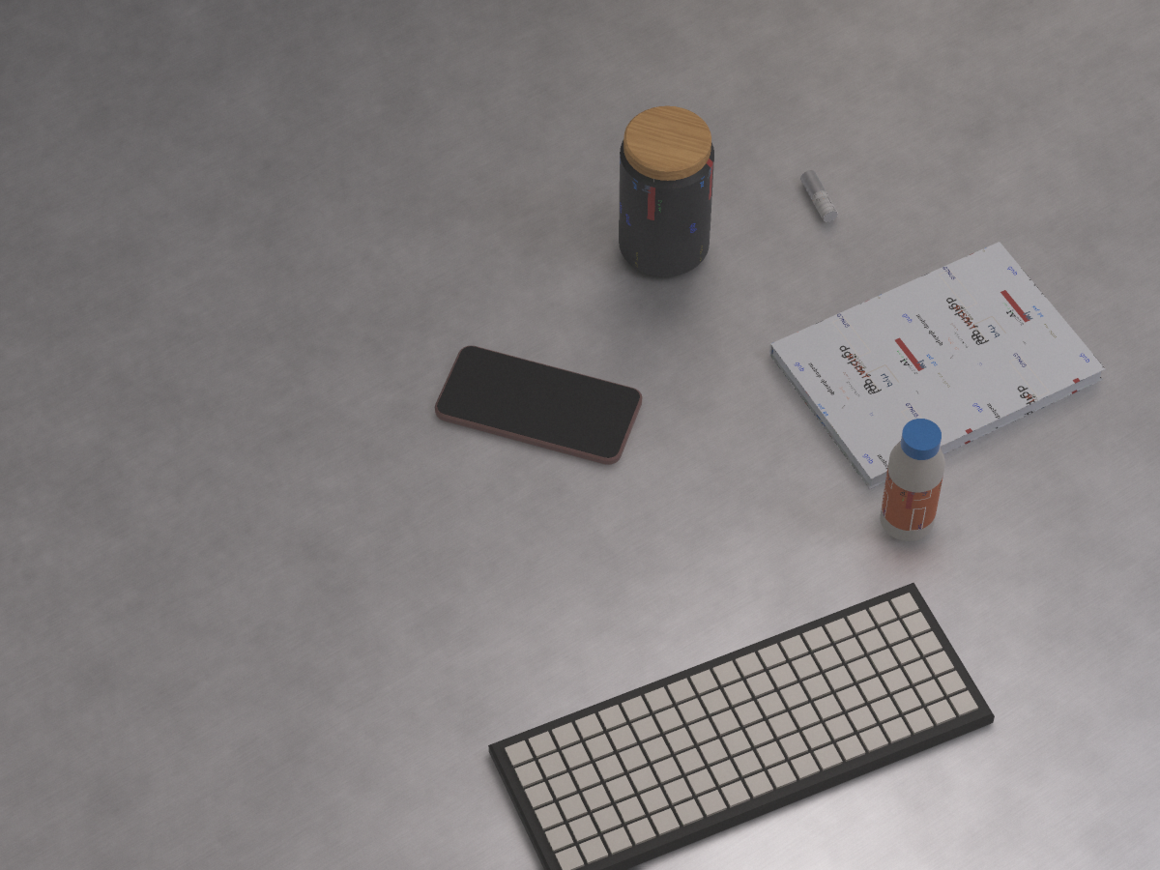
| sensor-to-jar at (665, 191) distance | 2.14 m |
| distance camera to the battery at (819, 196) | 2.27 m |
| measured depth of the keyboard at (739, 736) | 1.95 m |
| the spot at (638, 160) camera depth | 2.13 m |
| the phone at (538, 404) range from camera | 2.14 m |
| lens-to-spot at (622, 253) distance | 2.24 m |
| range to the spot at (998, 253) | 2.23 m |
| the spot at (514, 434) observed depth | 2.13 m |
